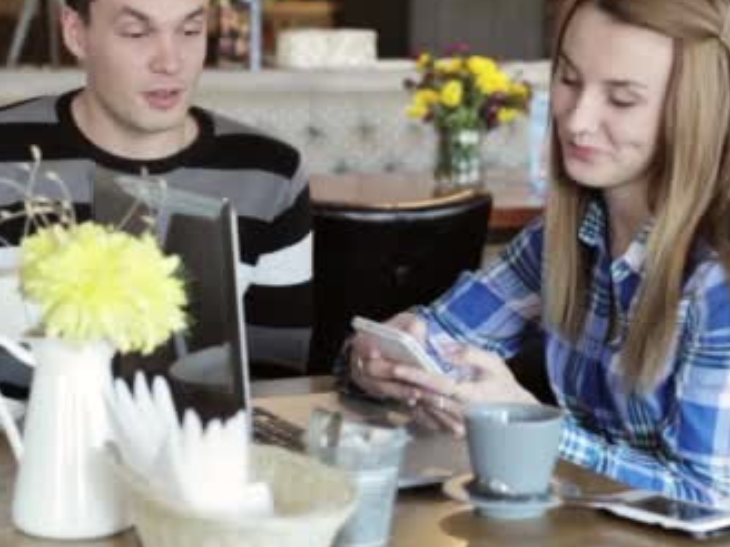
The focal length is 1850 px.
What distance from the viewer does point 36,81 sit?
6270mm

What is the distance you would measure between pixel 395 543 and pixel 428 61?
3379 mm

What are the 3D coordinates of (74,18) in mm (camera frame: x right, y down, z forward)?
(-402, -353, 2550)

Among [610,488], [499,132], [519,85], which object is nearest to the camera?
[610,488]

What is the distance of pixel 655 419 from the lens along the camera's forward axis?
2.03m

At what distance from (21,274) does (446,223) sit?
2.28m

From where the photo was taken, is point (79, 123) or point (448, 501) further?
point (79, 123)

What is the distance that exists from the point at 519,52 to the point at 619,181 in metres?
8.03

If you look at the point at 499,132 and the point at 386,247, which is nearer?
the point at 386,247

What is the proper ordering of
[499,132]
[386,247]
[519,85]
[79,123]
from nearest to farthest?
1. [79,123]
2. [386,247]
3. [519,85]
4. [499,132]

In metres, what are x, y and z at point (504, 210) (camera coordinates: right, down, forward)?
(0.35, -0.16, 4.71)

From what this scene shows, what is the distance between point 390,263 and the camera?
3.81 metres

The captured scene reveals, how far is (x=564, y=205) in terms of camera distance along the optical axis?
87.3 inches

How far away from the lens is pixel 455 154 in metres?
5.00

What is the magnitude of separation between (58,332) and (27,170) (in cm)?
104

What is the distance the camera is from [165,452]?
1480mm

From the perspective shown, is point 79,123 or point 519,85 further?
point 519,85

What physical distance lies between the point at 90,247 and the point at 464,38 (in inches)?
333

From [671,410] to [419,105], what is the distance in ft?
9.72

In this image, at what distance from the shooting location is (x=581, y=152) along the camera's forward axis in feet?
6.64

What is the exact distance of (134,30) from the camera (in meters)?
2.45

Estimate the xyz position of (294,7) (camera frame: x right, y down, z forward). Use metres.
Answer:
(-0.53, -2.00, 13.84)

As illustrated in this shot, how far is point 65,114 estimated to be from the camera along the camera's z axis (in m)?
2.62
